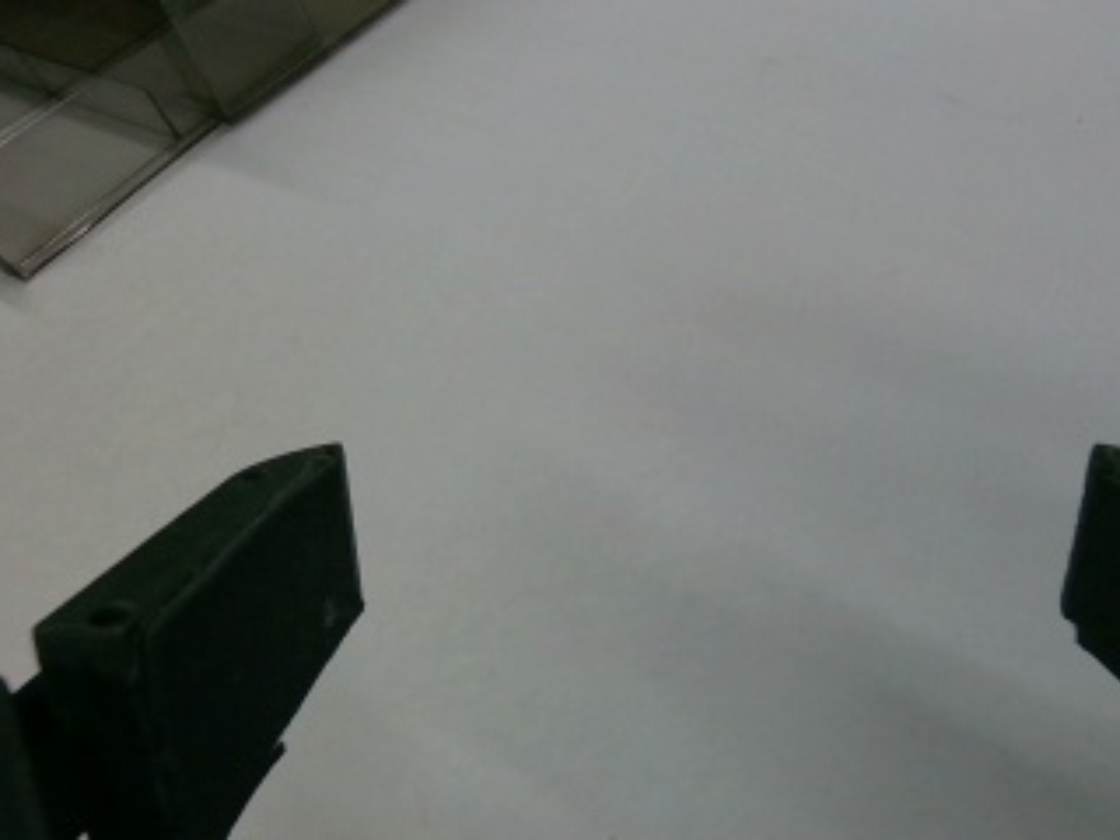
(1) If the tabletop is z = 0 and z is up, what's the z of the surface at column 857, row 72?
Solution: 0.0 centimeters
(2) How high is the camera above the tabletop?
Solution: 13.1 centimeters
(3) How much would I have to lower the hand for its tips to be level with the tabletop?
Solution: 3.6 centimeters
